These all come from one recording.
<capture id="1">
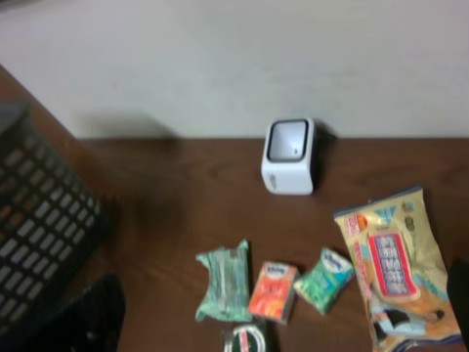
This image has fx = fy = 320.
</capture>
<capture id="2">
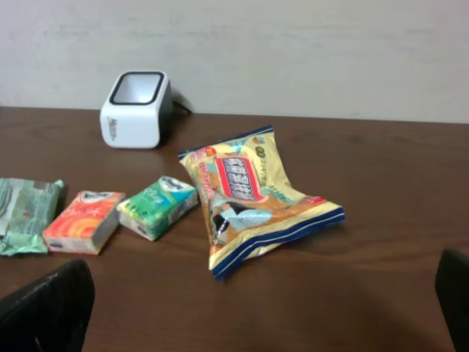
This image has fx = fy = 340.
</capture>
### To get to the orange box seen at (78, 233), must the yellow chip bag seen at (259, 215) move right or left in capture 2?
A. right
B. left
B. left

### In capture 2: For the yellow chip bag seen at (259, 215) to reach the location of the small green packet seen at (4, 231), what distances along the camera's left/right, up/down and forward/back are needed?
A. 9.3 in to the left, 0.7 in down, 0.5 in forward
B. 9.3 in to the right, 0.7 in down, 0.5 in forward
A. 9.3 in to the left, 0.7 in down, 0.5 in forward

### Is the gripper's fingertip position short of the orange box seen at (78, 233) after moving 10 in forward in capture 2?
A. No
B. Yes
A. No

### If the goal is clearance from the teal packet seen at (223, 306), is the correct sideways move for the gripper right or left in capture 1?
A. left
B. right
B. right

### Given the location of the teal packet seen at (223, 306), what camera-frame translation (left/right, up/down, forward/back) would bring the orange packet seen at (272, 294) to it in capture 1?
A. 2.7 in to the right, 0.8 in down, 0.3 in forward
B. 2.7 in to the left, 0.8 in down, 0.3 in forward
B. 2.7 in to the left, 0.8 in down, 0.3 in forward

